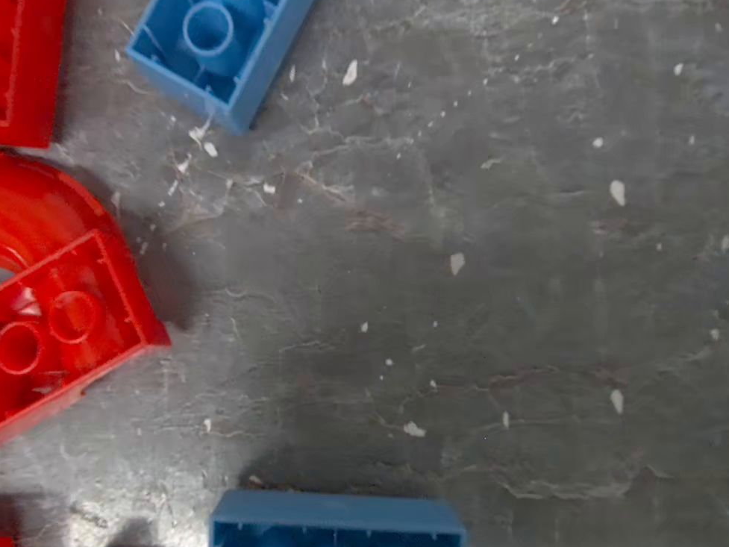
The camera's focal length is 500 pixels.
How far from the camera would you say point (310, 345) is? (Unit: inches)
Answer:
5.8 in.
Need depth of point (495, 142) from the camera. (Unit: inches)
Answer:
6.1 in.
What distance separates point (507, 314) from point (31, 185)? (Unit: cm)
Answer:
14.1 cm.
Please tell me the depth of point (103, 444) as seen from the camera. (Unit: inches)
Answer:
5.6 in.
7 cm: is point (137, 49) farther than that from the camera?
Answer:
Yes.
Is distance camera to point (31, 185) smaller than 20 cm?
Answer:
Yes.
